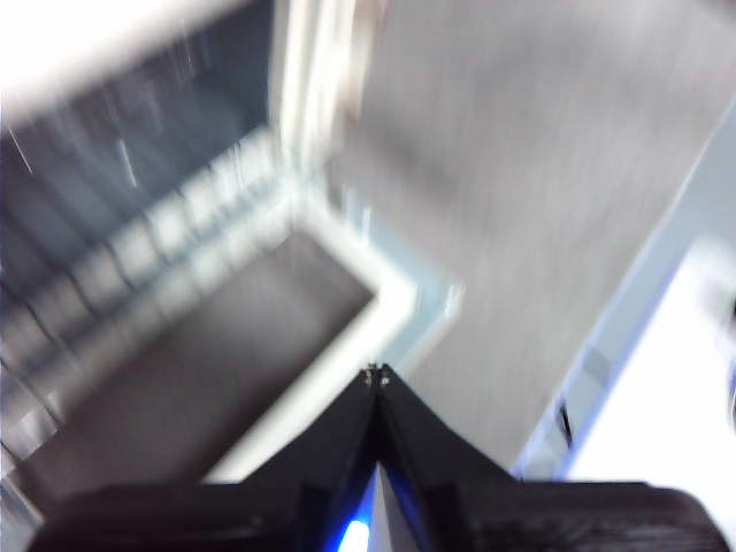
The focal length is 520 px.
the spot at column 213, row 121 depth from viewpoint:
0.35 meters
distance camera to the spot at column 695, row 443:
0.41 meters
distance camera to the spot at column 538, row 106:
0.53 meters
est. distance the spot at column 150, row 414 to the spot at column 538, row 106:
0.45 meters
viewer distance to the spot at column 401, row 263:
0.37 meters
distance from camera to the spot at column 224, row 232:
0.38 meters
